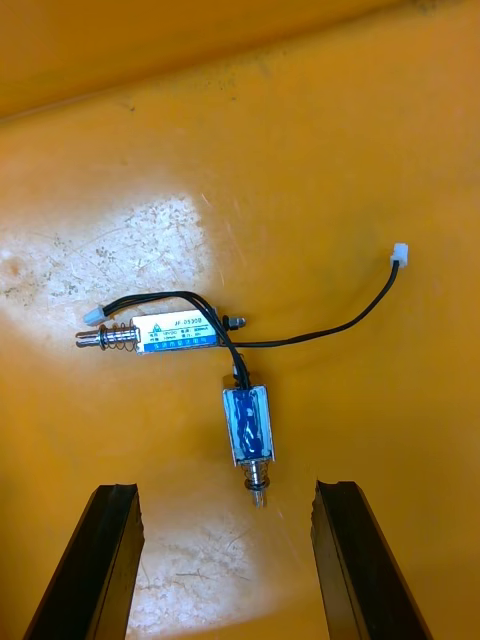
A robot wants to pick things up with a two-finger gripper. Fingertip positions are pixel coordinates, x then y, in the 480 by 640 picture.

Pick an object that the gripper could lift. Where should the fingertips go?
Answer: [[191, 411], [263, 322]]

